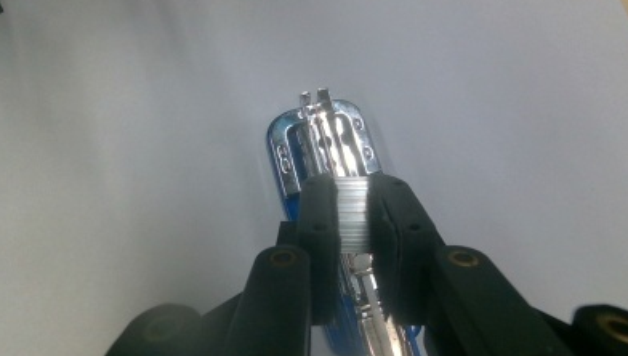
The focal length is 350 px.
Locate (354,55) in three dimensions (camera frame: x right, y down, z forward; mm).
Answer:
(26, -77, 218)

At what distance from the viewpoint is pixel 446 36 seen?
0.222 metres

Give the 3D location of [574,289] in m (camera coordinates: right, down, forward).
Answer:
(0.142, 0.061, 0.185)

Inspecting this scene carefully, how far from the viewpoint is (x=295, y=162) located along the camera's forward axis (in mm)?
182

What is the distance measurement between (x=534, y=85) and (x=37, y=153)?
300 millimetres

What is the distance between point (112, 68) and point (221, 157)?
0.091m

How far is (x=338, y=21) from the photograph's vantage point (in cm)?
22.4

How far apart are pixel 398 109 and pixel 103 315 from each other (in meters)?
0.199

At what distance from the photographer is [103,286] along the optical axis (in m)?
0.186

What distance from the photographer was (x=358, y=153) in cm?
18.2

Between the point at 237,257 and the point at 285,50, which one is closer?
the point at 237,257

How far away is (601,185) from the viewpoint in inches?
7.81

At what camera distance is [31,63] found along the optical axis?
0.216m

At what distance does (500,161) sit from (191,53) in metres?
0.199

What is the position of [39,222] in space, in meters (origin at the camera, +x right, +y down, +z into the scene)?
(-0.152, 0.024, 0.194)

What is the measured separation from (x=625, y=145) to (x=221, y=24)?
0.258 metres

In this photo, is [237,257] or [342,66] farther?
[342,66]

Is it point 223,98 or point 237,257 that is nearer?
point 237,257

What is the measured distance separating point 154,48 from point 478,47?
204 mm

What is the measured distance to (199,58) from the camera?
0.218m

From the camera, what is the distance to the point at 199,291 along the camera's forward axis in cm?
18.5
